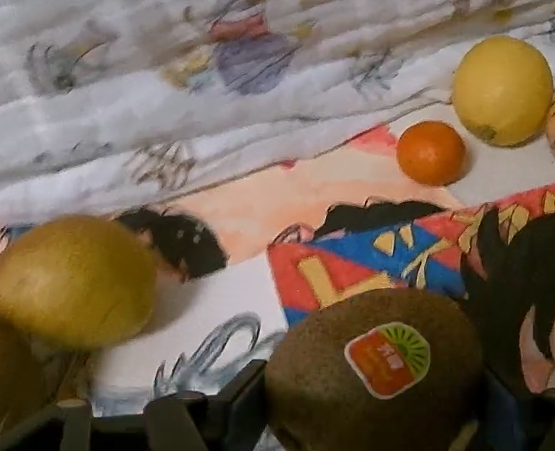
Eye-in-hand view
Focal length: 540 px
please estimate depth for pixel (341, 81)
about 27.5 centimeters

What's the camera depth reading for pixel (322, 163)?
about 27.6 centimeters

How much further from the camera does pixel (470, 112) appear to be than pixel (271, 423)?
about 12.0 centimeters

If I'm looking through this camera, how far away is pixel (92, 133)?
about 24.9 centimeters

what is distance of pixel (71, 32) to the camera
about 21.8 centimeters

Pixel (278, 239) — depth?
about 24.5 centimeters

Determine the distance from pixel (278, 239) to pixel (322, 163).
about 5.5 centimeters

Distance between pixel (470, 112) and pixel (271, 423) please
about 19.0 centimeters

